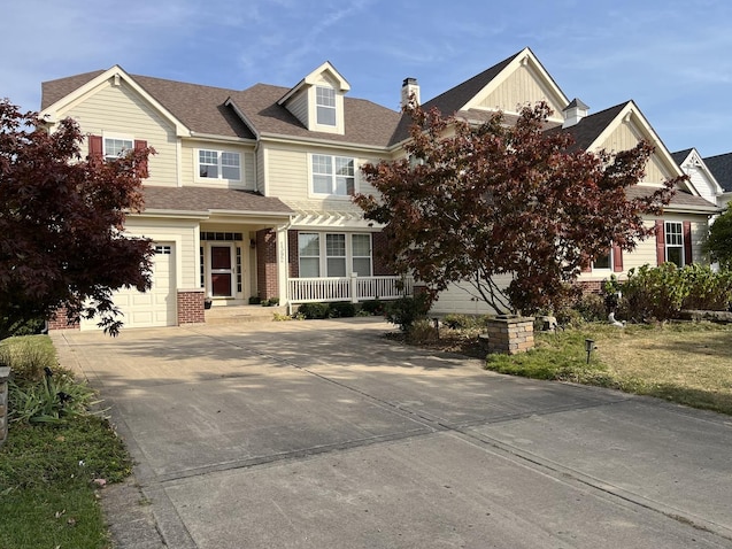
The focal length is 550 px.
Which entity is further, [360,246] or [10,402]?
[360,246]

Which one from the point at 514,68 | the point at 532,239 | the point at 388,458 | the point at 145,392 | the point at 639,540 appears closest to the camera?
the point at 639,540

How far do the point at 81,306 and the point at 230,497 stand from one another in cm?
391

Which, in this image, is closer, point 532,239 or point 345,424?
point 345,424

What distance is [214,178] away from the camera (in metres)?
19.6

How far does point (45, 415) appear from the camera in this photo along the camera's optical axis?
552 cm

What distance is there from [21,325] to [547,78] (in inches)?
787

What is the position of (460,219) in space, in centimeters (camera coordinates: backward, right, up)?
(-964, 165, 95)

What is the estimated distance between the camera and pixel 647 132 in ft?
63.2

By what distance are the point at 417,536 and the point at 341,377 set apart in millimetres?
4915

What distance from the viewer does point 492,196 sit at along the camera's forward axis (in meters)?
9.57

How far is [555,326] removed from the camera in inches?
488

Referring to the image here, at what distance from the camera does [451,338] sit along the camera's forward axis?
1171cm

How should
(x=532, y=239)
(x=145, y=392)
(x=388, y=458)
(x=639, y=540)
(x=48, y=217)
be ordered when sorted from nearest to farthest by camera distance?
(x=639, y=540)
(x=388, y=458)
(x=48, y=217)
(x=145, y=392)
(x=532, y=239)

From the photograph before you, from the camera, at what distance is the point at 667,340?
11.4 metres

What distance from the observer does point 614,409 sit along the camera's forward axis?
630 centimetres

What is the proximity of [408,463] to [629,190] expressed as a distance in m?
17.7

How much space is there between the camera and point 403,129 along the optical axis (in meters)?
22.1

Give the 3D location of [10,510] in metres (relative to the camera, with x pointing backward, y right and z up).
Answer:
(-3.66, -2.36, -1.57)

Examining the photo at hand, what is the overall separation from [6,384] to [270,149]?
1582 cm

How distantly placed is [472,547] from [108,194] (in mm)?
5538

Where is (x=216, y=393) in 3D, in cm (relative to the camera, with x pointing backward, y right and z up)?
(-722, -196, -156)

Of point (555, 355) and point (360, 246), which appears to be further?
point (360, 246)
